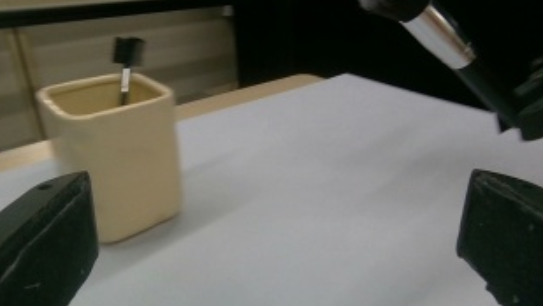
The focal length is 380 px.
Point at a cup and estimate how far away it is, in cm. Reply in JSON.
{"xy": [115, 139], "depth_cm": 25.4}
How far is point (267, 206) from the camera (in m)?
0.340
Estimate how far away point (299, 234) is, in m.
0.307
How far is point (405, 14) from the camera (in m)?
0.217
